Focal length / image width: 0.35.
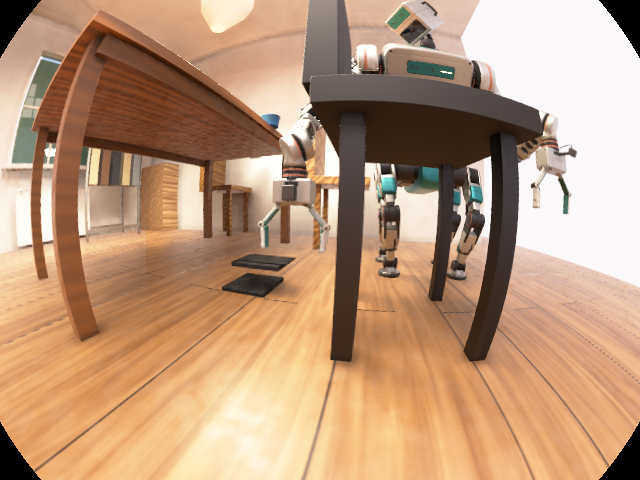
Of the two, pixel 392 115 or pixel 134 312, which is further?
pixel 134 312

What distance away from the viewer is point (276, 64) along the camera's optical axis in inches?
78.36

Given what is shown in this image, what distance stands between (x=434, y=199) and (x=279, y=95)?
1.951 m

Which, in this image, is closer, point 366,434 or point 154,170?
point 366,434

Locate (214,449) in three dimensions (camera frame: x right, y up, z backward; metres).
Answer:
(-0.126, -0.251, -0.158)

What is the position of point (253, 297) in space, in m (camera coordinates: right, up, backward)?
(-0.205, -0.177, -0.648)

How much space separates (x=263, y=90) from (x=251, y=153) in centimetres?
112.9

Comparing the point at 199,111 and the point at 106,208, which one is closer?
the point at 199,111

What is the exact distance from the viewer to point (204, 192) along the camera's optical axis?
1753 millimetres

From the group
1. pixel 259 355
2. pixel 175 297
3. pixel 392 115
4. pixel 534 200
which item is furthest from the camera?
pixel 175 297

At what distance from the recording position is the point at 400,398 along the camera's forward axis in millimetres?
264

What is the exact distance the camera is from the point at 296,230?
2.209m

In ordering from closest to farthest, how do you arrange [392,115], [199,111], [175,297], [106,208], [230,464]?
[230,464], [392,115], [175,297], [199,111], [106,208]

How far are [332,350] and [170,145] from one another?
1.521m

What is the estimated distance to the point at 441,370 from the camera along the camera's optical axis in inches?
12.36

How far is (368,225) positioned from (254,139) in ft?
4.241

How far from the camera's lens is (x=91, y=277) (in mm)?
585

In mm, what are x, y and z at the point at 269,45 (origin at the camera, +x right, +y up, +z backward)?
(-629, 2423, -1962)

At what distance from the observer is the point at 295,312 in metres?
0.567

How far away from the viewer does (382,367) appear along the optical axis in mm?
345

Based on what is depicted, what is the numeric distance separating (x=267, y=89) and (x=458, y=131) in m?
2.452

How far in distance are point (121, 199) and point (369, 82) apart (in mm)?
3098

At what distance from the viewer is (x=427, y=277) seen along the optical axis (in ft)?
2.891
